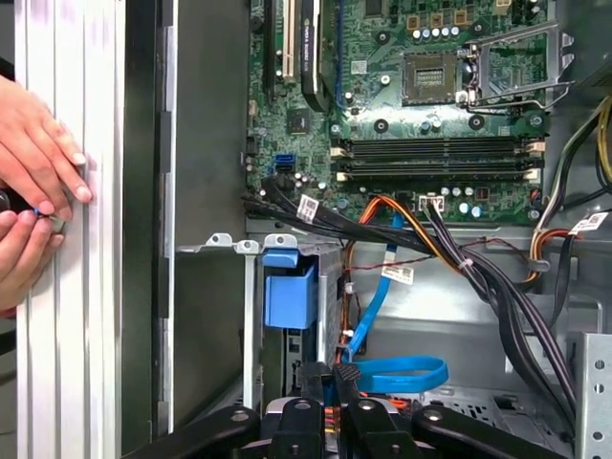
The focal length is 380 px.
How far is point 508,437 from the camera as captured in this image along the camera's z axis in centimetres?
9.9

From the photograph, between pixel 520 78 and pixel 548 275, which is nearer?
pixel 548 275

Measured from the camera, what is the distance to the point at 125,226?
0.197 metres

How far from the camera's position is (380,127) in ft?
1.051

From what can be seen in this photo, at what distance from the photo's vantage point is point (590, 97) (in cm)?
27.9

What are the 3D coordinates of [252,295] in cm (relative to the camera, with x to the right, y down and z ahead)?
(-2.7, 3.2, 20.2)

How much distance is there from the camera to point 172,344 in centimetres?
20.0

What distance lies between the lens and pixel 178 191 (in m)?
0.202

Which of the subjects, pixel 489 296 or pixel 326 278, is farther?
pixel 489 296

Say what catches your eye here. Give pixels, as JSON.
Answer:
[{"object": "looped blue data cable", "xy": [401, 372]}]

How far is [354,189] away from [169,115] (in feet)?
0.565

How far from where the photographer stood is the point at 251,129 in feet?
1.138

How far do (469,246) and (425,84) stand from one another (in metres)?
0.139

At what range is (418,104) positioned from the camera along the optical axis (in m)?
0.313

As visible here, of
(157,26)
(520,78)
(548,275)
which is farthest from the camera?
(520,78)

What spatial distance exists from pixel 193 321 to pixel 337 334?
0.099 meters

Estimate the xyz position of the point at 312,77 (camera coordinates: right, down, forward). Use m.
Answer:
(0.005, -0.110, 0.264)

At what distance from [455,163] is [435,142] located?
2.4 cm
